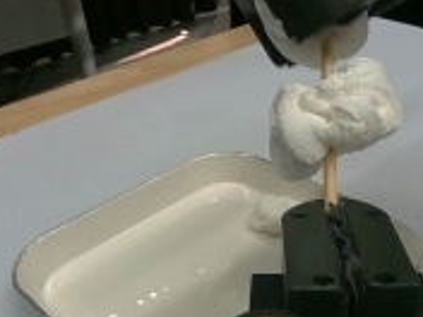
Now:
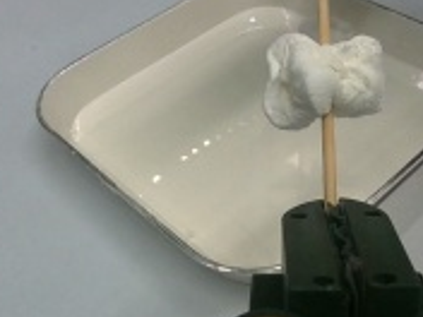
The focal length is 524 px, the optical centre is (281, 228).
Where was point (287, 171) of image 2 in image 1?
out of view
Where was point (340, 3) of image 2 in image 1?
[292, 184]
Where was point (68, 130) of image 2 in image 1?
[39, 293]
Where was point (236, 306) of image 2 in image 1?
out of view
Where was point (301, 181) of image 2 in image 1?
out of view
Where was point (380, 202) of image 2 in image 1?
out of view
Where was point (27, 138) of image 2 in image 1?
out of view
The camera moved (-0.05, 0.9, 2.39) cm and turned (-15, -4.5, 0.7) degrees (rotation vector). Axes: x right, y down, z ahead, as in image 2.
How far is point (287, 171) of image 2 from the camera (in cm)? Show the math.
Match in image 1: out of view, so can't triangulate
Depth ≈ 20.9 cm
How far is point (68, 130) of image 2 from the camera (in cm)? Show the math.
Match in image 1: (39, 293)
Lens distortion: small
Without the rotation = (39, 293) rotated by (15, 4.5, -0.7) degrees = (87, 158)
Disparity in y = 158 − 130 = 28 px
Pixels from centre = 158 − 228 = -70 px
Depth = (focal length × move down − pixels from centre × move ahead) ÷ disparity = (524 × 0.9 − (-70) × 2.39) ÷ 28 = (471.6 − (-167.3)) ÷ 28 = 638.9 ÷ 28 = 22.8 cm
